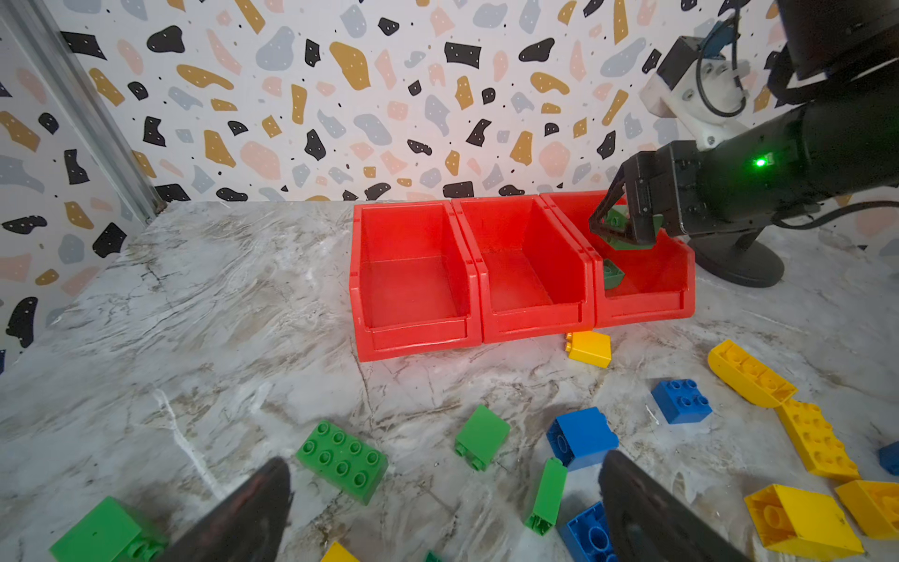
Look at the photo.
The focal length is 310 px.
1. With image x growing to the right, if the target is the blue lego @ (x=582, y=438) and the gripper is at the green lego @ (x=114, y=535), is the error (target x minus gripper x) negative or positive?
A. positive
B. negative
A.
2. In a list sorted by increasing x-coordinate, would an object exactly at the image centre come after or before the green lego @ (x=114, y=535)?
A. before
B. after
B.
3. In the camera image, with column numbers increasing rightward, does the blue lego @ (x=582, y=438) have a smaller or larger column number than the gripper?
A. larger
B. smaller
A.
